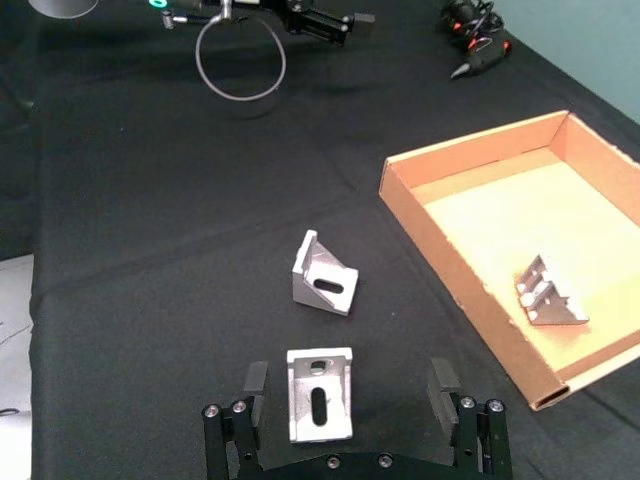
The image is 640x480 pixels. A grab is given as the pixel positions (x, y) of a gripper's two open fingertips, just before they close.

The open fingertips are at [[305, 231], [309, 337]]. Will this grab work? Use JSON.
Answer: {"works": true}

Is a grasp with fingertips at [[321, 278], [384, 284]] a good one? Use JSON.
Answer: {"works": false, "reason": "finger_hits_object"}

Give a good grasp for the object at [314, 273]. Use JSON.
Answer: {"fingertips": [[293, 319], [335, 242]]}

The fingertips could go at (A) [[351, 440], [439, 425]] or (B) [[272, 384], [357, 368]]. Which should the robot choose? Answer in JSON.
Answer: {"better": "B", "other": "misses"}

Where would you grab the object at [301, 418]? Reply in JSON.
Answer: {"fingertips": [[269, 403], [368, 395]]}

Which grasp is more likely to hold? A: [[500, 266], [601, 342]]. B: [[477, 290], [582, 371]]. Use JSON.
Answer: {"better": "A", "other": "slips"}

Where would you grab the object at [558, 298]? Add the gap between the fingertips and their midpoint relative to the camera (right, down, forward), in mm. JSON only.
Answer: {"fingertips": [[500, 260], [581, 350]], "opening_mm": 77, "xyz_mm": [151, 42, 271]}

